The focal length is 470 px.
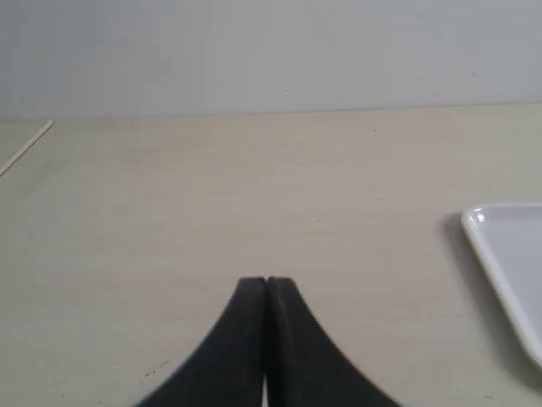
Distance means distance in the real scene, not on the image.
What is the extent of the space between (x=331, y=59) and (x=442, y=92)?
0.537ft

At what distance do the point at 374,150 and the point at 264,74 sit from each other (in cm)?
19.8

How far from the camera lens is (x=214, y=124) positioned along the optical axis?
0.67 metres

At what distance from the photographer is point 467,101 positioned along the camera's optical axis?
67.5 cm

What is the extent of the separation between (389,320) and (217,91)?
0.44 meters

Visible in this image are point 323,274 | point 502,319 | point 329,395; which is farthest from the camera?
point 323,274

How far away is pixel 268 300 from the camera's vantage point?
102mm

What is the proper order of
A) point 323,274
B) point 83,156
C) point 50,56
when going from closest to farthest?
point 323,274 < point 83,156 < point 50,56

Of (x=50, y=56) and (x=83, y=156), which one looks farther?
(x=50, y=56)

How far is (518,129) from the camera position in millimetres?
602

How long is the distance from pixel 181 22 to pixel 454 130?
1.258 ft

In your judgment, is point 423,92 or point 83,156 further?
point 423,92

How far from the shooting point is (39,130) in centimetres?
68.8

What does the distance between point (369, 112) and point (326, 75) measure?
0.08 metres

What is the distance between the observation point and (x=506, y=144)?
1.869 feet

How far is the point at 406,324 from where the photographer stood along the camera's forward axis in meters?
0.35

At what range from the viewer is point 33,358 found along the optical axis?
0.35 meters

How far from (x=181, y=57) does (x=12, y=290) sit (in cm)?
38.2

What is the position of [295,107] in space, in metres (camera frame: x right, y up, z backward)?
(0.035, 0.140, -0.693)

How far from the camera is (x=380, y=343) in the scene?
33.8 centimetres

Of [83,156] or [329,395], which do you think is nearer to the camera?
[329,395]

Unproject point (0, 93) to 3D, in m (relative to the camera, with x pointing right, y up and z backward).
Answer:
(-0.399, 0.163, -0.699)

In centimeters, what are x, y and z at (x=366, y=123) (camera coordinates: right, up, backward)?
(13.0, 10.9, -64.5)
